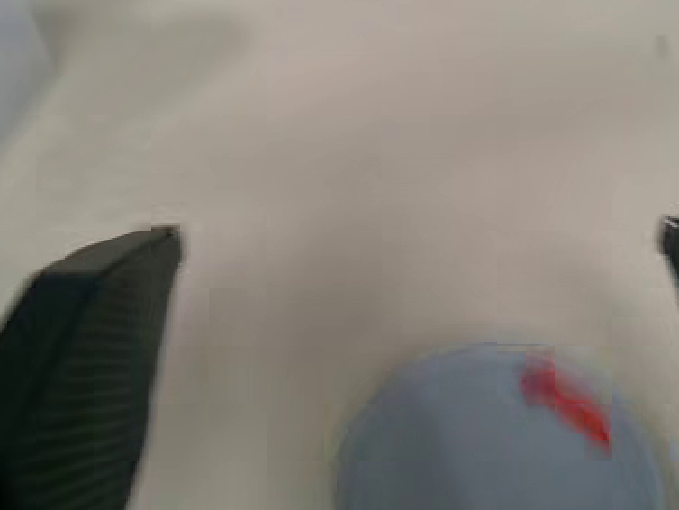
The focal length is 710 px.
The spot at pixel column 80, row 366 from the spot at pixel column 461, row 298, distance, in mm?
104 mm

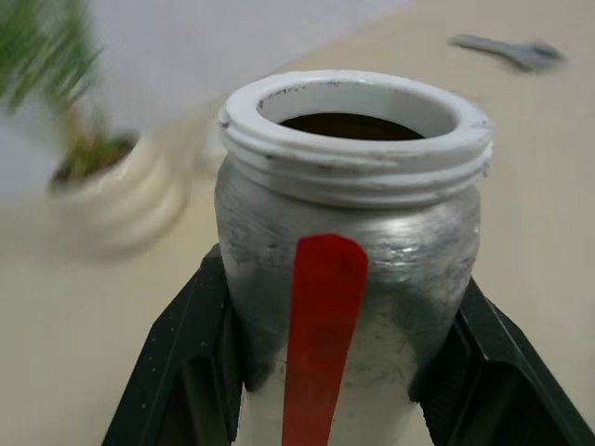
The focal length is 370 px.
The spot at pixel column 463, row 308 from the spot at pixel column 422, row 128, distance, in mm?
33 mm

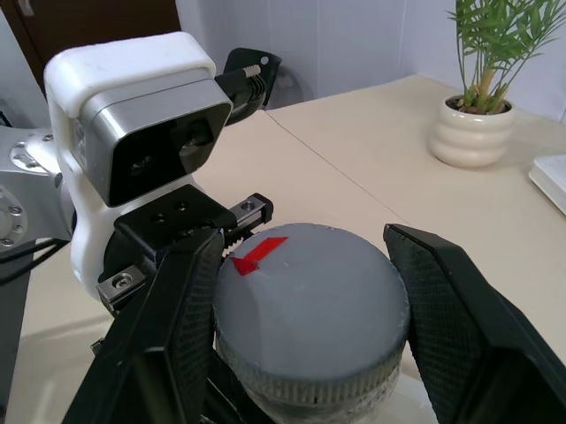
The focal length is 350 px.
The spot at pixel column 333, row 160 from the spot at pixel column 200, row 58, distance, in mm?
464 mm

